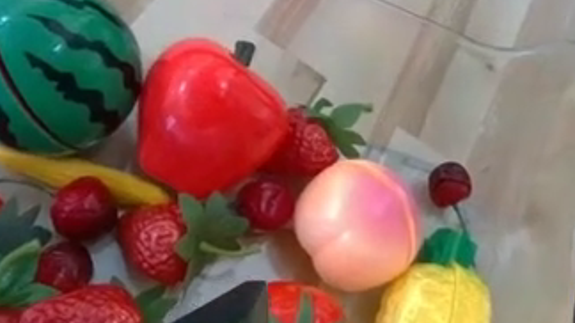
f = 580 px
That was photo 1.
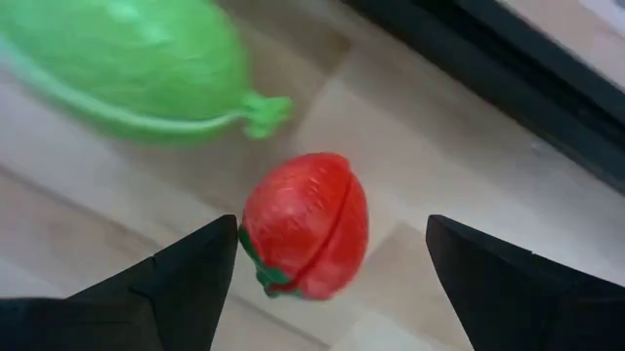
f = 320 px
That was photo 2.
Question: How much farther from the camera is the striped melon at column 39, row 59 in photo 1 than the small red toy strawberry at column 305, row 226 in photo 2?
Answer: 9.0 centimetres

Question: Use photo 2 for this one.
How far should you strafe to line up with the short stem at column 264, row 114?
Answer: left 2.5 centimetres

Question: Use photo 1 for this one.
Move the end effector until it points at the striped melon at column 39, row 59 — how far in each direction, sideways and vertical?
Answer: left 11.6 centimetres, then up 3.7 centimetres

